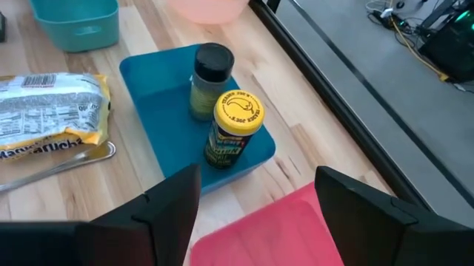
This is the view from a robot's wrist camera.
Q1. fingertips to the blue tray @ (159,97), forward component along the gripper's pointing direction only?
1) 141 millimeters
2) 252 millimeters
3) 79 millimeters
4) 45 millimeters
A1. 2)

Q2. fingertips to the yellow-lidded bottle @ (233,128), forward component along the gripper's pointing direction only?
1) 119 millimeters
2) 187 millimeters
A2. 1)

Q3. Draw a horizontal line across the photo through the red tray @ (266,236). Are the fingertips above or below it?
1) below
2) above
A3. 2)

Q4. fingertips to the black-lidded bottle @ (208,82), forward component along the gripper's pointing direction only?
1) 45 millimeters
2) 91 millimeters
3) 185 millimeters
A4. 3)

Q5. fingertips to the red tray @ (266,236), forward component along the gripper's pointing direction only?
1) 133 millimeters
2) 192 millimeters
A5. 1)

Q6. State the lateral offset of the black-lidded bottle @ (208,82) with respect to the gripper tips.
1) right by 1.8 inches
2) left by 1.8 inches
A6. 2)

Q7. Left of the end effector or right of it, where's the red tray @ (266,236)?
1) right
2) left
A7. 1)

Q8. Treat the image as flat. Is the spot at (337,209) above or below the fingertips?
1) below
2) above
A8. 1)

